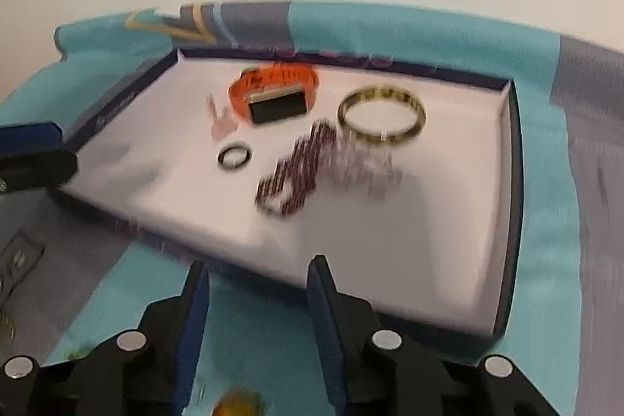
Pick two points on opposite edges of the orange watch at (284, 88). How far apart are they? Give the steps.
Actual size ≈ 6.6 cm
Edge pixels: (230, 102), (318, 81)
Size in pixels = √((318 − 230)² + (102 − 81)²) = 90 px
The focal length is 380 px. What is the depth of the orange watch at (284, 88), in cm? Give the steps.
Distance = focal length × actual size ÷ size in pixels = 380 × 6.6 ÷ 90 = 27.9 cm
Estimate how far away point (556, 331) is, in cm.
12.2
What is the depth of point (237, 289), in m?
0.184
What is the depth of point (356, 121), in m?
0.253
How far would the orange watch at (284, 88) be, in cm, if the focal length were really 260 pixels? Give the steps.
Distance = focal length × actual size ÷ size in pixels = 260 × 6.6 ÷ 90 = 19.1 cm
